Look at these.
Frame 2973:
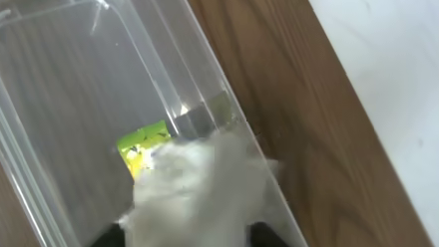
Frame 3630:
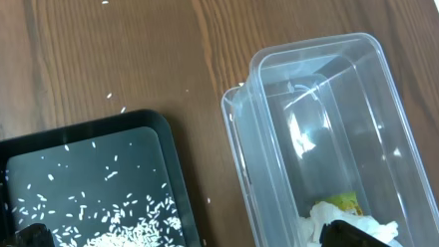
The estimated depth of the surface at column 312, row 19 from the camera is 0.434 m.
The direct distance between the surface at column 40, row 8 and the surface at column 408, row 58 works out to 0.470 m.
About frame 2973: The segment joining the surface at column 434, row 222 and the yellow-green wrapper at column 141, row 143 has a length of 0.343 m.
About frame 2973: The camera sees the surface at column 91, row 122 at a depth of 0.262 m.
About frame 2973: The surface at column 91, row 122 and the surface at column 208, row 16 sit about 0.163 m from each other.
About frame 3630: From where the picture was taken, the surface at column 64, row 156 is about 0.318 m away.
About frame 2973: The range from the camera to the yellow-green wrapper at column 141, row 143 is 0.247 m.
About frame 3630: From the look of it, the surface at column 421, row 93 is 0.455 m from the camera.
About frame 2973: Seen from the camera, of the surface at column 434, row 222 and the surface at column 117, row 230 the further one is the surface at column 434, row 222.
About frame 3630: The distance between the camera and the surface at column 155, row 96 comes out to 0.358 m.
